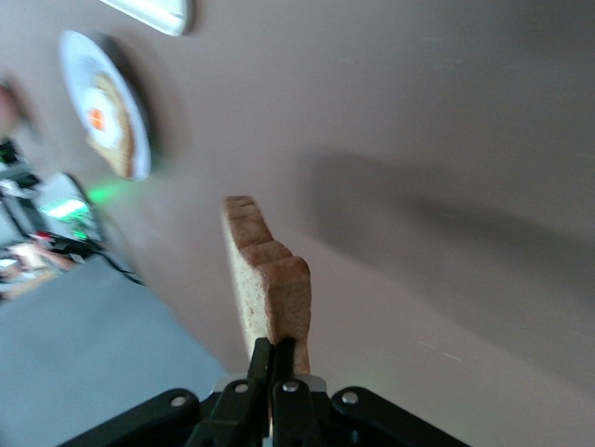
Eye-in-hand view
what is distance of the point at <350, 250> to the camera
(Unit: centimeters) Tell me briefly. In this image, the depth of the point at <350, 250> is roughly 36.2 centimeters.
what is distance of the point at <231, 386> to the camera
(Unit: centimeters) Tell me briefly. In this image, the depth of the point at <231, 386> is roughly 11.7 centimeters.
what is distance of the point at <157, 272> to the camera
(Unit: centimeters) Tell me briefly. In this image, the depth of the point at <157, 272> is roughly 88.2 centimeters.
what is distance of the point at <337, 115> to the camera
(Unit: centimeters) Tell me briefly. In this image, the depth of the point at <337, 115> is roughly 29.6 centimeters.
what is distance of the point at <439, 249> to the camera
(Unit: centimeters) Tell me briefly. In this image, the depth of the point at <439, 249> is roughly 28.9 centimeters.
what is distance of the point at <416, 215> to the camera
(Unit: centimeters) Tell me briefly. In this image, the depth of the point at <416, 215> is roughly 29.0 centimeters.
